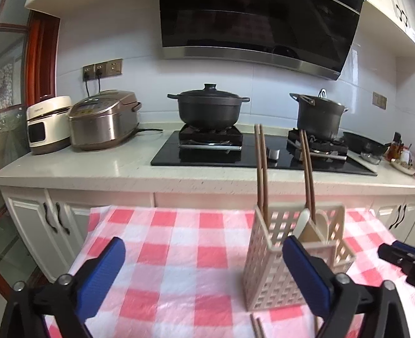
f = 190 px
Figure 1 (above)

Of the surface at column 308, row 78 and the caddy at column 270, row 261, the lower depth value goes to the caddy at column 270, row 261.
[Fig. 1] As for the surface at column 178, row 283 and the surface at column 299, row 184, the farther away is the surface at column 299, row 184.
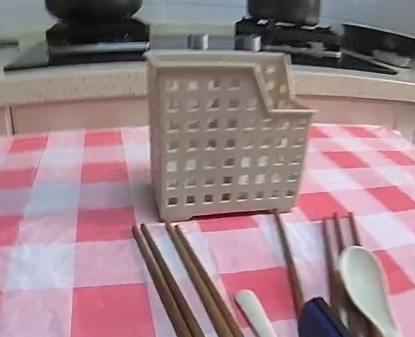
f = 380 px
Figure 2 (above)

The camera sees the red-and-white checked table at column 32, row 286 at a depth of 25.9 cm.
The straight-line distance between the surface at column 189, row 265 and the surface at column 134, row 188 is 14.7 cm.
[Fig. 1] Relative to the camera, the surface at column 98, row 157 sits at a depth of 56.9 cm.
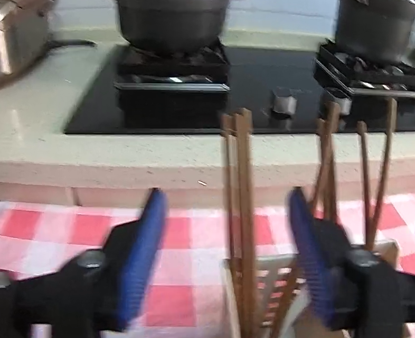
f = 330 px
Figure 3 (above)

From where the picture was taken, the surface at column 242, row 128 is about 20.9 cm away.
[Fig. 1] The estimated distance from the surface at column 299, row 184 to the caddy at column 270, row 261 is 32.0 cm.
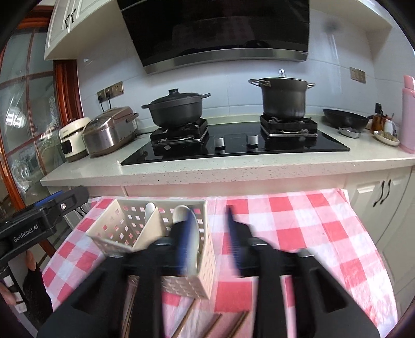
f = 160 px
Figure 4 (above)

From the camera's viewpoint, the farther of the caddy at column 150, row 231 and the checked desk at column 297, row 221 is the checked desk.
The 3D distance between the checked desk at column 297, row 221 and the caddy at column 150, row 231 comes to 30.4 cm.
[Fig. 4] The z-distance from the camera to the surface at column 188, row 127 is 60.0 cm.
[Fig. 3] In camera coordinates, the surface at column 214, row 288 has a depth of 37.5 cm.
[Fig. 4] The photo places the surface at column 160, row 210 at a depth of 20.7 cm.
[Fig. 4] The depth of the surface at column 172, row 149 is 56.3 cm.
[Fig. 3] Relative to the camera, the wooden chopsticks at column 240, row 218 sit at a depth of 22.0 cm.
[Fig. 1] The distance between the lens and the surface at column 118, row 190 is 44.2 cm.
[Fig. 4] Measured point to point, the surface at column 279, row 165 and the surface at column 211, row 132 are 40.1 cm apart.
